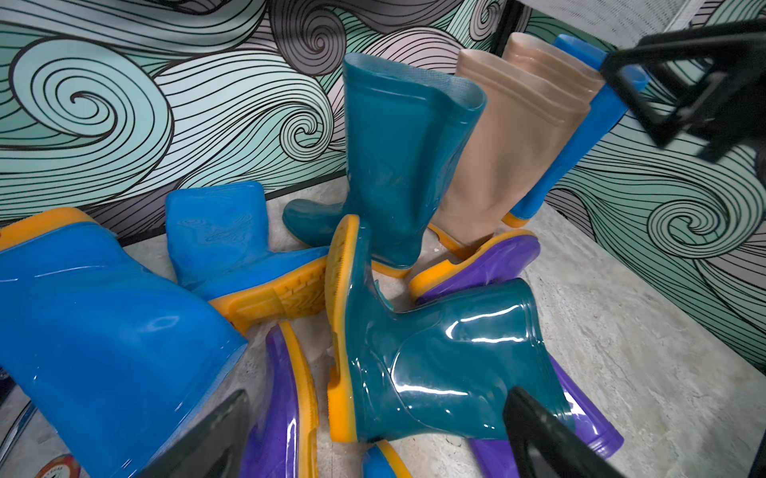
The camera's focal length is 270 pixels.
Query: Which would be the incorrect pick if the instruction was 'take the one on the left in this view', the blue boot near (256, 284) or the dark teal boot near (427, 371)? Return JSON.
Result: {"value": "the dark teal boot"}
Query: Suppose a hand presses on the camera-view left side of the blue boot near (256, 284) and shoves it sideways; will the blue boot near (256, 284) go away from the gripper or toward the gripper? Return JSON.
Result: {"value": "toward the gripper"}
